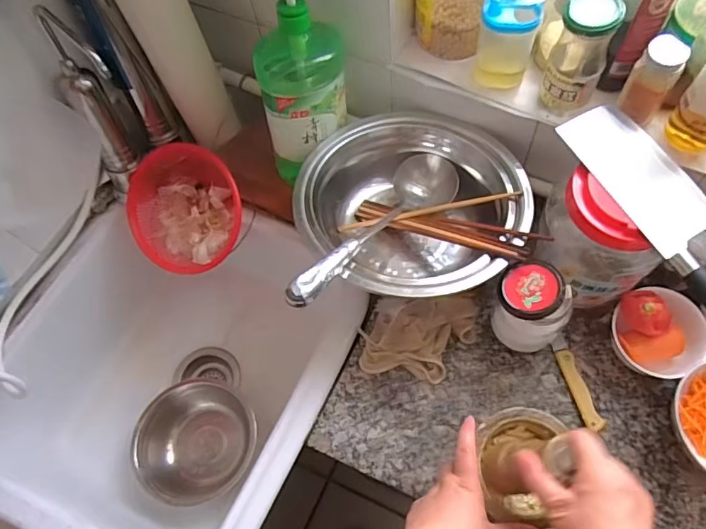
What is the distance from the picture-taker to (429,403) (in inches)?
24.27

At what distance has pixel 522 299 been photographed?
0.54 metres

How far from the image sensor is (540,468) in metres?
0.42

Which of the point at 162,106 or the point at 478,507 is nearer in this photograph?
the point at 478,507

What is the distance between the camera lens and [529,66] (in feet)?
2.07

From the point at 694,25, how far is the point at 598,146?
19.0 cm

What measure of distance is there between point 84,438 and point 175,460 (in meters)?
0.18

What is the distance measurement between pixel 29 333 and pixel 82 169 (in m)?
0.24

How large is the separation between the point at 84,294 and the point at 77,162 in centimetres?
20.6

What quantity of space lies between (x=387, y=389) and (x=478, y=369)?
0.12 m

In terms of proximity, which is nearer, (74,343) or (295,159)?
(295,159)

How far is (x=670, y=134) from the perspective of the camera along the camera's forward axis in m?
0.58

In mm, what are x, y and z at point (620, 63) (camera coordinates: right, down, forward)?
(301, -225, 565)

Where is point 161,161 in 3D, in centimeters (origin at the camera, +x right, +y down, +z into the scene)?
(-26.2, -14.2, 74.3)

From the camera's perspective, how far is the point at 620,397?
1.964 feet

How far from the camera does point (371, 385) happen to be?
2.082ft

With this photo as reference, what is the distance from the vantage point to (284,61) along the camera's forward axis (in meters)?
0.62

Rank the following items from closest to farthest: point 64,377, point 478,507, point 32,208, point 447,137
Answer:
point 478,507
point 447,137
point 32,208
point 64,377

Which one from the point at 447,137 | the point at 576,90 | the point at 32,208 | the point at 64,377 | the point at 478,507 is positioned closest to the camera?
the point at 478,507

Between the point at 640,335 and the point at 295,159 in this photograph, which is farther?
the point at 295,159

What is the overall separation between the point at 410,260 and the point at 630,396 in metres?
0.32

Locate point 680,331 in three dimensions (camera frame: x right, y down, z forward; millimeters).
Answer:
(389, 80, 580)

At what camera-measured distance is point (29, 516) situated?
59.5 cm
